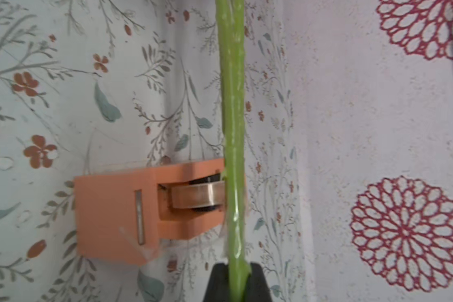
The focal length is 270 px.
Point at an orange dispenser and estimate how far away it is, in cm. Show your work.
Location: (137, 207)
Edge pixels: (146, 168), (157, 255)
Size in the image = √((157 - 146)² + (255 - 168)²) = 88 px
Physical size ≈ 4.4 cm
Distance = focal length × physical size / size in the image = 270 × 4.4 / 88 = 13.5 cm
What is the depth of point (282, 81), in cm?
50.7
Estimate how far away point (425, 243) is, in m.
0.442
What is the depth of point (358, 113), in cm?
50.9
